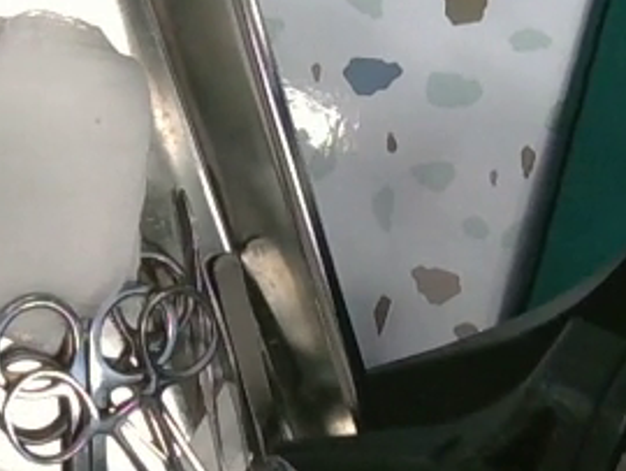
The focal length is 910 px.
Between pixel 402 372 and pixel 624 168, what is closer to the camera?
pixel 402 372

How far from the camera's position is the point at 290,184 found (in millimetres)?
217

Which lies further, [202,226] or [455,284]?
[455,284]

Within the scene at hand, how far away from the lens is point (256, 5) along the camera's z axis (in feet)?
0.66

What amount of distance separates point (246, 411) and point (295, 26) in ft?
0.37

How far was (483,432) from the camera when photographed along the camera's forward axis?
0.19m

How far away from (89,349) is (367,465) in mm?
80

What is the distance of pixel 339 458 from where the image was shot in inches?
8.87

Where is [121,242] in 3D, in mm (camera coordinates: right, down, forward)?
(-49, 2, 229)

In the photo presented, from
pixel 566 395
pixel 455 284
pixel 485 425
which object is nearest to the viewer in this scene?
pixel 566 395

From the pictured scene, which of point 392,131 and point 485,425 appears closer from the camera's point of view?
point 485,425

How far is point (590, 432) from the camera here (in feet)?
0.55

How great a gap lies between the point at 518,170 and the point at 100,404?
0.513 ft

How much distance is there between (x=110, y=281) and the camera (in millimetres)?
234

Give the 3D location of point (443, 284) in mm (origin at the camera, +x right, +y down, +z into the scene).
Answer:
(41, 16, 304)

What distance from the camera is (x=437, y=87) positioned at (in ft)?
0.94

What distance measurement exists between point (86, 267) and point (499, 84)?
0.481 feet

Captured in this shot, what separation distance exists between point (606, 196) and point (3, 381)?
19.8 cm

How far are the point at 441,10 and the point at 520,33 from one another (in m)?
0.03

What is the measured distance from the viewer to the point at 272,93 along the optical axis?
20.8cm

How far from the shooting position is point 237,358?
26.5 centimetres

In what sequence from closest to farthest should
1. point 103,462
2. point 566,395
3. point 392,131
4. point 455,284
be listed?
point 566,395 → point 103,462 → point 392,131 → point 455,284

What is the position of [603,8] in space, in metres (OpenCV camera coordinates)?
(0.091, -0.072, 0.316)
